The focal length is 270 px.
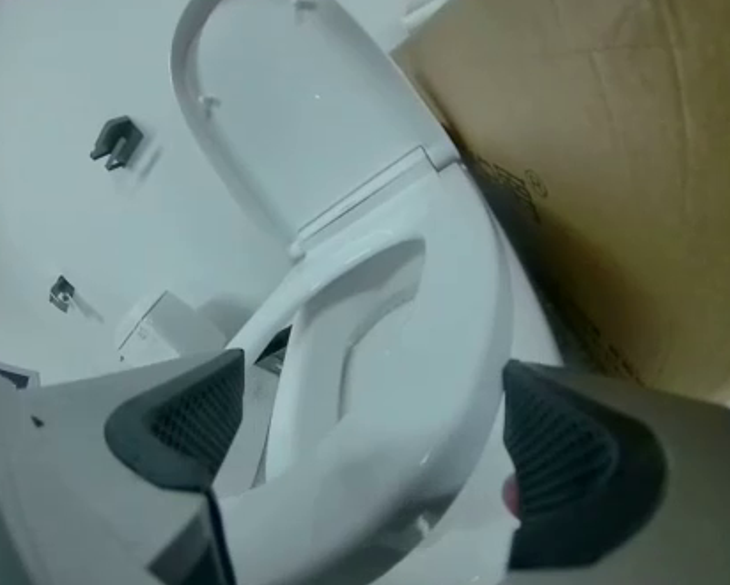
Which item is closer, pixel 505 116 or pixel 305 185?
pixel 505 116

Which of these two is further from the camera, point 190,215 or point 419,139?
point 190,215

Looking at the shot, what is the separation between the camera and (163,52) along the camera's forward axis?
454mm

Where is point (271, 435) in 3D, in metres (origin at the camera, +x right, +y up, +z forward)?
(-0.104, -0.165, 0.292)

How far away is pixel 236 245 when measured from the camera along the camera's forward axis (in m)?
0.897

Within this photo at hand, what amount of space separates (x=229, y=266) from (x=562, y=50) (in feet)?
3.527

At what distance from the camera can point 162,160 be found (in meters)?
0.674

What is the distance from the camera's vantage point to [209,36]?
0.304 meters

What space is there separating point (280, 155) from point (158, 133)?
1.871 ft

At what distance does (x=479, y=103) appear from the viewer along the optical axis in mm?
211

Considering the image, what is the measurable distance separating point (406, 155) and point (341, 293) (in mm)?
251

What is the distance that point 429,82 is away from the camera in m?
0.284

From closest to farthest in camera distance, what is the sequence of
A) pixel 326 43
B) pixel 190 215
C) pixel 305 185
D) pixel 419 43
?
pixel 419 43 → pixel 326 43 → pixel 305 185 → pixel 190 215

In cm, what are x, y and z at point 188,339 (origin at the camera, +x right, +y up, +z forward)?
(-61.1, -18.6, 86.3)

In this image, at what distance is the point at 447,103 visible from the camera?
0.287 metres

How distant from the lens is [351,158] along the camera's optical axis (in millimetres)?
420

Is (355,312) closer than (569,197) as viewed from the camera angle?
No

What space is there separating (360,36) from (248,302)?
1.022 metres

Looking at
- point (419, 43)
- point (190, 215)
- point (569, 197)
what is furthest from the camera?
point (190, 215)

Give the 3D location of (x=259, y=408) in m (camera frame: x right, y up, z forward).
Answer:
(-0.412, -0.471, 1.028)

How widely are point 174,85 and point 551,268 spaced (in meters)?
0.720

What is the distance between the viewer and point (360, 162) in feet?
1.382

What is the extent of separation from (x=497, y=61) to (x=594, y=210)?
0.133 m
